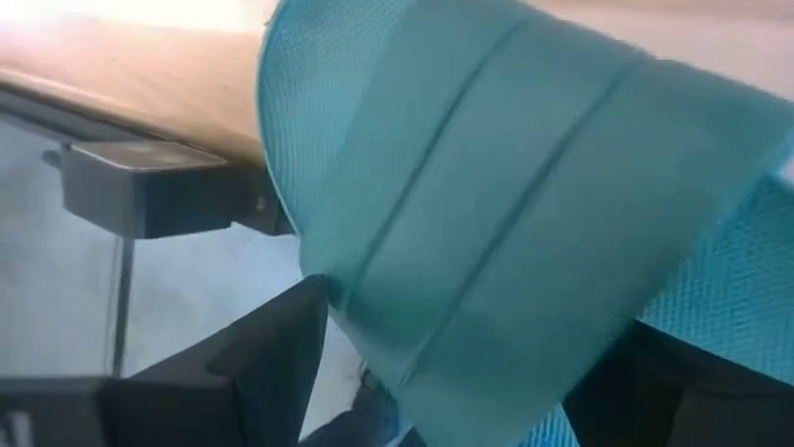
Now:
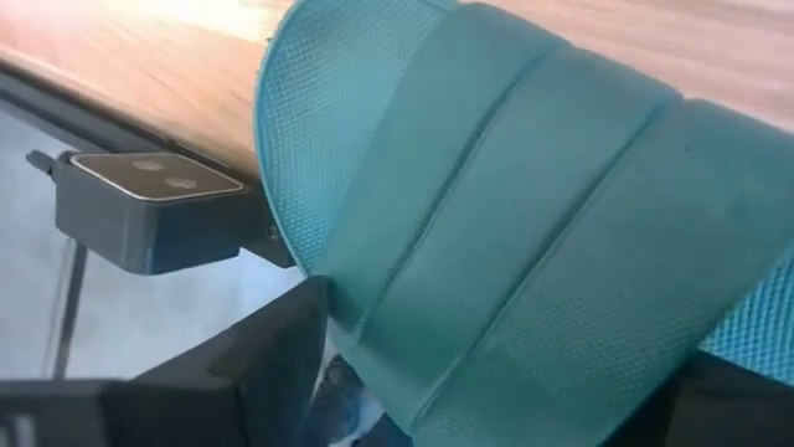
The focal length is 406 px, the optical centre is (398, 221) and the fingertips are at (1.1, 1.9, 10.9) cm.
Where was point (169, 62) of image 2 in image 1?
[161, 66]
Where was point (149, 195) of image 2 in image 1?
[137, 167]
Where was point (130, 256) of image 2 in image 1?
[126, 222]
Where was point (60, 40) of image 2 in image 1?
[62, 57]
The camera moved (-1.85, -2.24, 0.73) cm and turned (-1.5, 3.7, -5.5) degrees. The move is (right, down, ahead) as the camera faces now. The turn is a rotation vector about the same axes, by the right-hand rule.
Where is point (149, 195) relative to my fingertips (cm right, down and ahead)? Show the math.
Same point in image 1: (137, 167)
Lens distortion: small
With the camera's turn undone = (137, 167) rotated by (1.5, -3.7, 5.5) degrees = (104, 126)
Shift in y = 126 - 195 = -69 px
Pixels from centre = 126 - 221 = -95 px
Depth = (focal length * move down - pixels from centre * move ahead) / shift = (406 * (-2.24) - (-95) * 0.73) / (-69) = (-909.44 - (-69.35)) / (-69) = -840.09 / (-69) = 12.2 cm
Right of the camera = (x - centre x) * depth / focal length = (149 - 398) * 12.2 / 406 = -7.5 cm
Down from the camera = (y - centre y) * depth / focal length = (195 - 221) * 12.2 / 406 = -0.8 cm
Offset = (right, down, depth) - fingertips = (-7.5, -0.8, 12.2) - (1.1, 1.9, 10.9) = (-8.6, -2.7, 1.3) cm
Would closing now pinch that exact spot? no
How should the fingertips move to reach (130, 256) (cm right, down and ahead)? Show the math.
Same point in image 1: (126, 222)
Lens distortion: small
With the camera's turn undone = (126, 222) rotated by (1.5, -3.7, 5.5) degrees = (88, 183)
Shift in y = 183 - 256 = -73 px
Pixels from centre = 183 - 221 = -38 px
Depth = (focal length * move down - pixels from centre * move ahead) / shift = (406 * (-2.24) - (-38) * 0.73) / (-73) = (-909.44 - (-27.74)) / (-73) = -881.7 / (-73) = 12.1 cm
Right of the camera = (x - centre x) * depth / focal length = (130 - 398) * 12.1 / 406 = -8.0 cm
Down from the camera = (y - centre y) * depth / focal length = (256 - 221) * 12.1 / 406 = 1.0 cm
Offset = (right, down, depth) - fingertips = (-8.0, 1.0, 12.1) - (1.1, 1.9, 10.9) = (-9.1, -0.9, 1.2) cm
Would closing now pinch that exact spot? no
